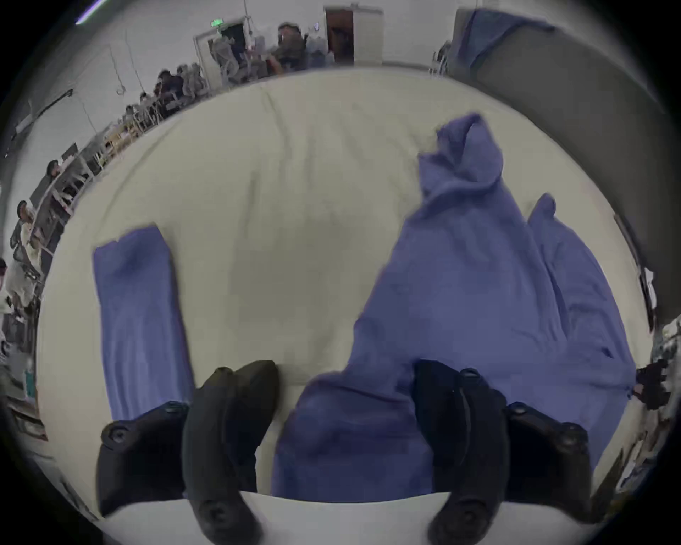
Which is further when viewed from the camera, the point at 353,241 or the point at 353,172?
the point at 353,172

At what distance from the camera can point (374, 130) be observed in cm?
23.1

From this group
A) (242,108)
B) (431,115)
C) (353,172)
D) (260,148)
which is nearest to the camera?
(353,172)

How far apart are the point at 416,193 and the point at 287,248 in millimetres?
126

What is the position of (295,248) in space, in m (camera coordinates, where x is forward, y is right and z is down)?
(0.143, -0.033, -0.018)

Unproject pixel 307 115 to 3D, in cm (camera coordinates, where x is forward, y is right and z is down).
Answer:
(26.7, -5.6, -26.3)

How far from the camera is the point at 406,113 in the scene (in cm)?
27.2

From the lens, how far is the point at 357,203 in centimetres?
16.2

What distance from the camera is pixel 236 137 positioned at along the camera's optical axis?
0.249m

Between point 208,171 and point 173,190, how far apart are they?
0.058m

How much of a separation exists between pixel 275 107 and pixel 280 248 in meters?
0.372

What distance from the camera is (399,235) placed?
15.1 cm

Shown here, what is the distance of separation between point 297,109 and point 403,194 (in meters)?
0.293

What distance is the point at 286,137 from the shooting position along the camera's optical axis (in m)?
0.230

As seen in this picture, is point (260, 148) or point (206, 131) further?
point (206, 131)

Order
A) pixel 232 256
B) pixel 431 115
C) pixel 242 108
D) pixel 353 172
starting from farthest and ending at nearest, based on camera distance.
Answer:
pixel 242 108 → pixel 431 115 → pixel 353 172 → pixel 232 256

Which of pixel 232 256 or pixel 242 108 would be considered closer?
pixel 232 256

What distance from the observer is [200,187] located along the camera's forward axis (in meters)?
0.191

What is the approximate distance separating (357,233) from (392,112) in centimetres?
28.7

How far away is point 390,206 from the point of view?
16.0 cm

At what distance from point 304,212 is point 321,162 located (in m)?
0.076

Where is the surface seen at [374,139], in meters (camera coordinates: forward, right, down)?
(0.217, 0.043, -0.168)

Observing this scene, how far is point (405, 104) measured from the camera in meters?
0.298
